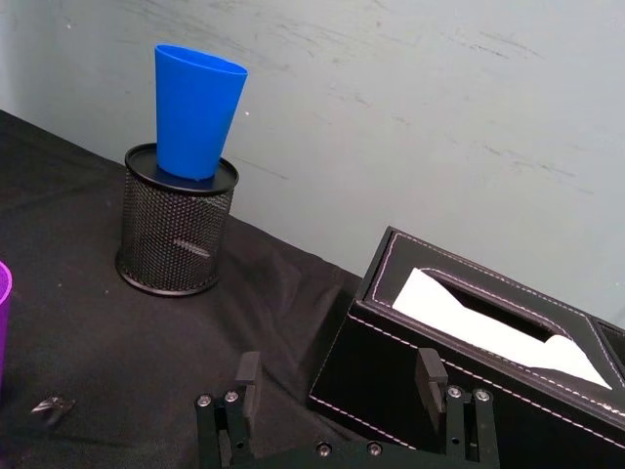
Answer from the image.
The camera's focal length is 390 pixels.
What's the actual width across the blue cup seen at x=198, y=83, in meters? 0.051 meters.
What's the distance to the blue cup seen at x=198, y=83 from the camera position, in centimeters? 24.3 centimeters.
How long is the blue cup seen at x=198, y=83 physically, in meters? 0.094 meters.
